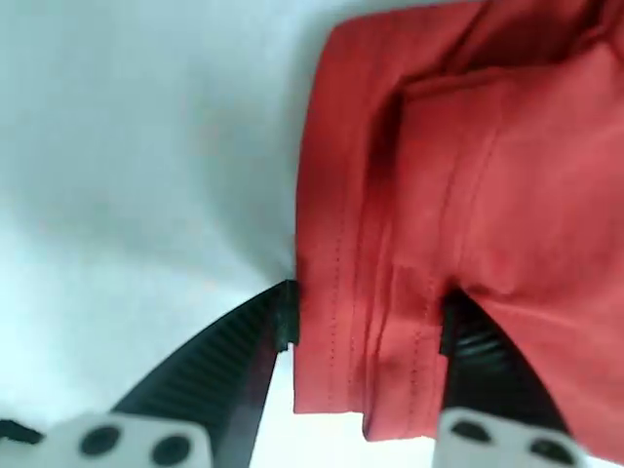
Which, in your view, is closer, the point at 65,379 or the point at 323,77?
the point at 323,77

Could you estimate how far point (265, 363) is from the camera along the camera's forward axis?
0.358ft

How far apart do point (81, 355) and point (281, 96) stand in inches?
4.23

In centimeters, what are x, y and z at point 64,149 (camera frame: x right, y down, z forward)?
(-6.3, -2.1, 10.7)

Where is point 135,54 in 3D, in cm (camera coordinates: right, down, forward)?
(-4.1, -3.9, 9.5)

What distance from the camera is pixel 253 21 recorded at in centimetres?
9.1

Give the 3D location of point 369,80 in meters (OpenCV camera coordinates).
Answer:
(0.010, -0.035, 0.099)

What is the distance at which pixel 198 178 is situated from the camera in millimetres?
109

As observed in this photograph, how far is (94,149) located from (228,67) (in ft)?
0.13

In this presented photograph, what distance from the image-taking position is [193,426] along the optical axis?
0.250 feet

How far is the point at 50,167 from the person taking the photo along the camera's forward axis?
4.33 inches

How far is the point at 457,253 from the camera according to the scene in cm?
11.6

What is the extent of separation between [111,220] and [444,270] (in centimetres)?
9.0

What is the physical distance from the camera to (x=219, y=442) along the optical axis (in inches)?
3.08

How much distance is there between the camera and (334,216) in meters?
0.11

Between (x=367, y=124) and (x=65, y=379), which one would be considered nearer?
(x=367, y=124)

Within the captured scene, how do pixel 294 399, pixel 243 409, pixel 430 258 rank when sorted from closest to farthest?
pixel 243 409
pixel 430 258
pixel 294 399

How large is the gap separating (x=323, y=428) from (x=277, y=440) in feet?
0.06

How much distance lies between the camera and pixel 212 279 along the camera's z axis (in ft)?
0.41

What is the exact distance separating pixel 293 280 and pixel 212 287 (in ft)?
0.08

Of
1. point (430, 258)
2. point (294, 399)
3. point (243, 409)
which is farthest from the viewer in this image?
point (294, 399)

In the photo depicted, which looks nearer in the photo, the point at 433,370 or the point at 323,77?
the point at 323,77
